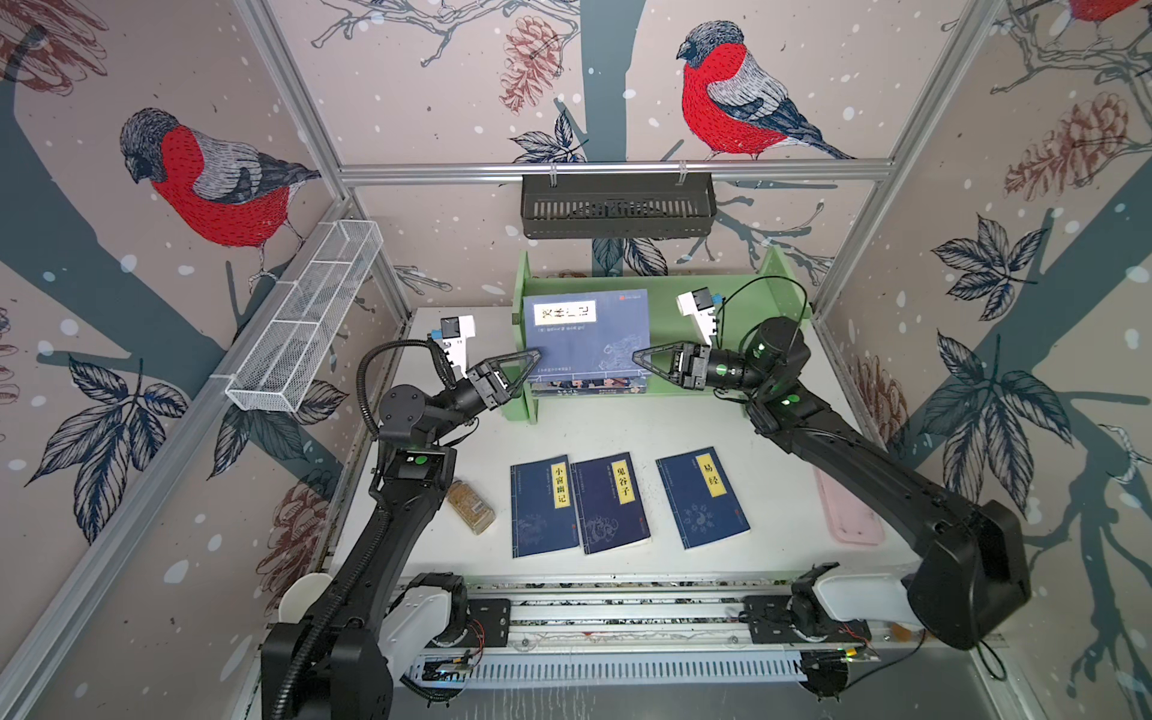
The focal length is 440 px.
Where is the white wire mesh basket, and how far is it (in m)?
(304, 322), 0.782 m
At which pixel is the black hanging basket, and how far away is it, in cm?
(549, 209), 94.8 cm
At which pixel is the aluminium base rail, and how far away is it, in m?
(629, 628), 0.744 m
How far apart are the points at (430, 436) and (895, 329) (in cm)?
95.7
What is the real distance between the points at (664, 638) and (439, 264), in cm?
96.8
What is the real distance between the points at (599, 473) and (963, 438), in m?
0.668
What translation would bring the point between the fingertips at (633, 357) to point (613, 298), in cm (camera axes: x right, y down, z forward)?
-3.0, -8.8, -0.6
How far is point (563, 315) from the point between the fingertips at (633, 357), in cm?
12.2
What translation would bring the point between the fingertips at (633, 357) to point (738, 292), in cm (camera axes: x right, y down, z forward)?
14.7, -9.4, -2.7
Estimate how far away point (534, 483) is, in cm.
90.2
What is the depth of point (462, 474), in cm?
91.6
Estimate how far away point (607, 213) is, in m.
1.064
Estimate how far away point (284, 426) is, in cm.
81.2
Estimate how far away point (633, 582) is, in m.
0.810
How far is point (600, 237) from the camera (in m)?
1.108
